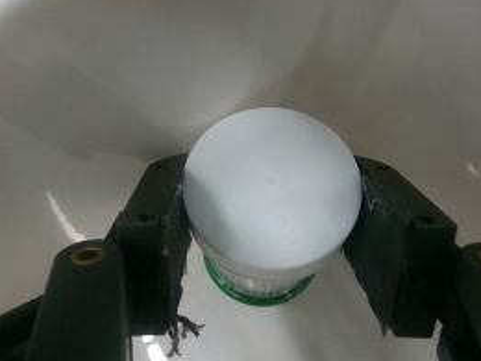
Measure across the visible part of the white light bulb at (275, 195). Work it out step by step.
Real span ≈ 4.0 cm
Edge pixels: (196, 237), (352, 156)
Apparent span = sqrt((352 - 196)^2 + (237 - 156)^2) = 176 px
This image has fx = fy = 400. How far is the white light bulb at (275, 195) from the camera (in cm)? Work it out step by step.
Distance from the camera = focal length * real span / apparent span = 400 * 4.0 / 176 = 9.1 cm
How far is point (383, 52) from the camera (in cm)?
16.8
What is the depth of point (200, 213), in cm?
8.7
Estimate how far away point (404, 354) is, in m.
0.127
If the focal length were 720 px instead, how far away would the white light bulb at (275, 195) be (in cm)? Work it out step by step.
Distance from the camera = focal length * real span / apparent span = 720 * 4.0 / 176 = 16.4 cm
